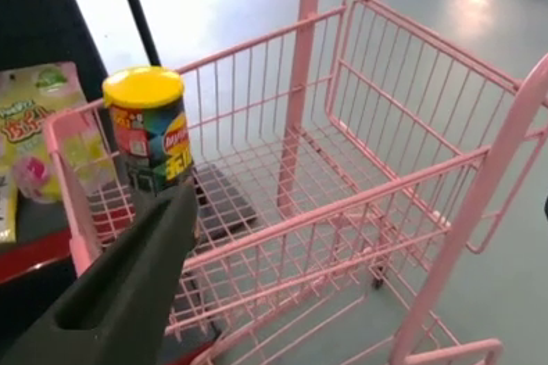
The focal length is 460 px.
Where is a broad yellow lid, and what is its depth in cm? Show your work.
Location: (143, 88)
Endpoints: (103, 88), (183, 88)
Apparent span = 183 - 103 = 80 px
Real span: about 6.8 cm
Distance = focal length * real span / apparent span = 460 * 6.8 / 80 = 39.1 cm
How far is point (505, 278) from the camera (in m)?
1.24
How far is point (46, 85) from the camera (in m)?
0.66
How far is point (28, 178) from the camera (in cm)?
71.2
